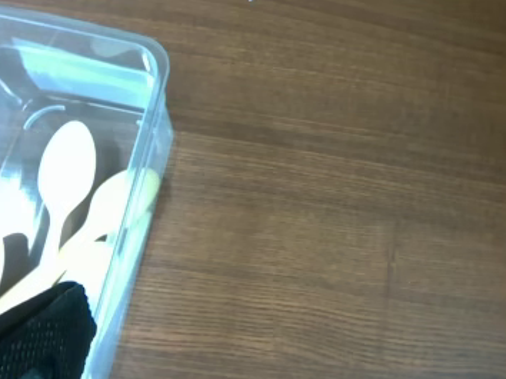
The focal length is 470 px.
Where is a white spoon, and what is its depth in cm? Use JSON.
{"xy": [69, 155], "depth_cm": 31.5}
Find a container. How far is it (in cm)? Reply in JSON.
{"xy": [30, 72], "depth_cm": 31.5}
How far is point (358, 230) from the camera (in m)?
0.346
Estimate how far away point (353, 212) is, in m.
0.350
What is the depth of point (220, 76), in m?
0.375
